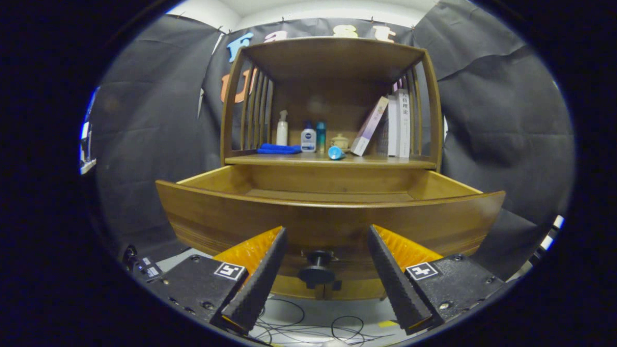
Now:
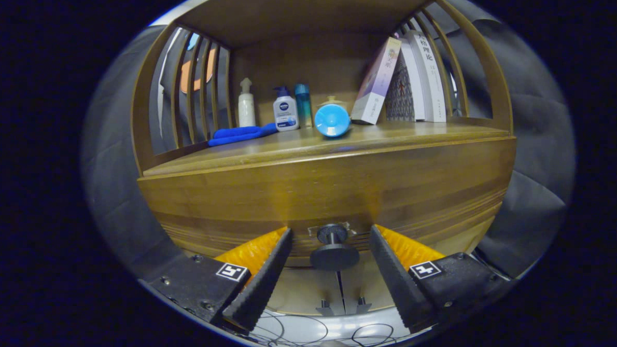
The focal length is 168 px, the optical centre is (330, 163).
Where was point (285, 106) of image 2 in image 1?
[309, 135]
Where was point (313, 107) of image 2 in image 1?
[327, 140]
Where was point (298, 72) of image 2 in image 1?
[320, 111]
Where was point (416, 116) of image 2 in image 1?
[389, 153]
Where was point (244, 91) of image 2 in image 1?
[282, 119]
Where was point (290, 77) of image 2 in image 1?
[314, 114]
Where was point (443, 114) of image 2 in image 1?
[407, 152]
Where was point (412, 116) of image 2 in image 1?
[387, 153]
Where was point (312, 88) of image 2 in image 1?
[328, 125]
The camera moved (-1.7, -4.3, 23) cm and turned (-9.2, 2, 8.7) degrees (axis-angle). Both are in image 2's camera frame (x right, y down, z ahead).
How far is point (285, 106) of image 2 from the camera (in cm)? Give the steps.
In image 1: (309, 135)
Lens distortion: too large to triangulate
Depth by eye ≈ 40.2 cm
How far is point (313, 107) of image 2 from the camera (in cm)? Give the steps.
In image 1: (327, 140)
Lens distortion: too large to triangulate
Depth by eye ≈ 47.3 cm
